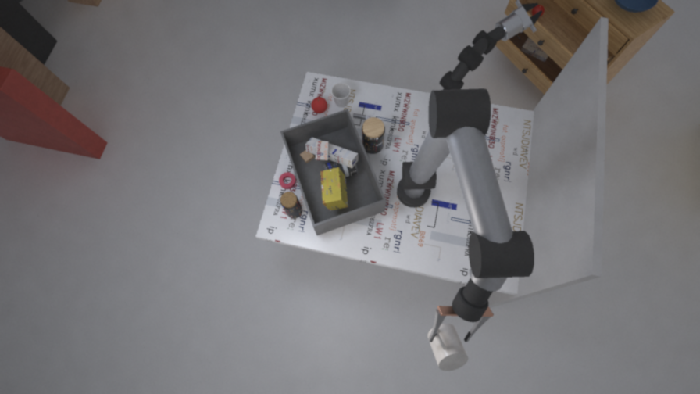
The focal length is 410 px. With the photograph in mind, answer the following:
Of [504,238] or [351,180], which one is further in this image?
[351,180]

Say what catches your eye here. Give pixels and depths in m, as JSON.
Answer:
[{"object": "cup", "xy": [341, 93], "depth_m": 1.644}, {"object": "box", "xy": [335, 153], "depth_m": 1.456}]

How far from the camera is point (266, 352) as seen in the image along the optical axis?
6.394 ft

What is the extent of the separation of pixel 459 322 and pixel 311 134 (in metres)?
1.15

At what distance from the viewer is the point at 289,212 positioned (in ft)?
4.66

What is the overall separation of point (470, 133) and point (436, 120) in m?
0.07

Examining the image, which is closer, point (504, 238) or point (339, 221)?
point (504, 238)

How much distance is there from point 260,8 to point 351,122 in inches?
63.02

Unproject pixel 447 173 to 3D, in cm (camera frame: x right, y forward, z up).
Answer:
(36.4, 154.0, 8.9)

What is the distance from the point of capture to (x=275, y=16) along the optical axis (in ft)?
8.60

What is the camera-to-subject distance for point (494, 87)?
2.40 meters

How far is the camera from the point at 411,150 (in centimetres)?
157.5

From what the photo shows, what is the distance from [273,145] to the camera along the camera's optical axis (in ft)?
7.60

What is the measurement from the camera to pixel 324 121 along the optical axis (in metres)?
1.52

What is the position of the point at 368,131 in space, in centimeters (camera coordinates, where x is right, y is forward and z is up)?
(6.5, 144.8, 22.9)

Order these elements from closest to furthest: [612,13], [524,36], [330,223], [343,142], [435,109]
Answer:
[435,109]
[330,223]
[343,142]
[612,13]
[524,36]

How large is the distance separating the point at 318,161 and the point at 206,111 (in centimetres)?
115.8

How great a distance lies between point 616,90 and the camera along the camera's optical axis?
2364mm
